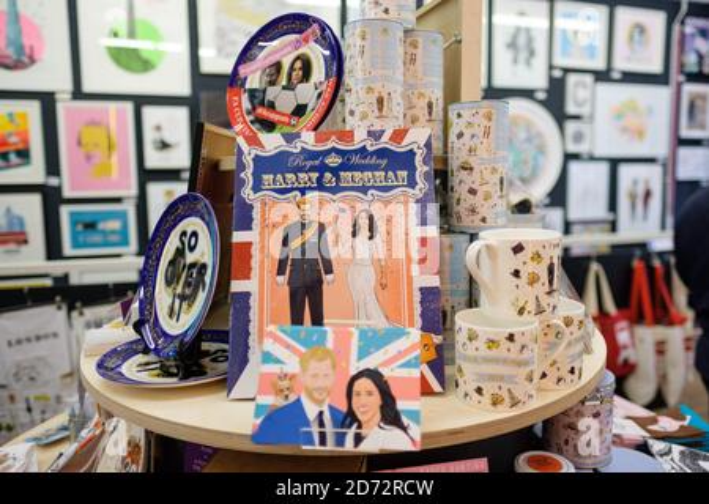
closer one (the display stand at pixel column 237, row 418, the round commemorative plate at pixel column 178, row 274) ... the display stand
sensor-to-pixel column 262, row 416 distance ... 74 centimetres
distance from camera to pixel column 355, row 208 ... 85 centimetres
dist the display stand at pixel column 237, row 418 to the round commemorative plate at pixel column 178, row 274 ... 20 centimetres
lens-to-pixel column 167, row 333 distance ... 88 centimetres
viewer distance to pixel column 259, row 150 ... 87 centimetres
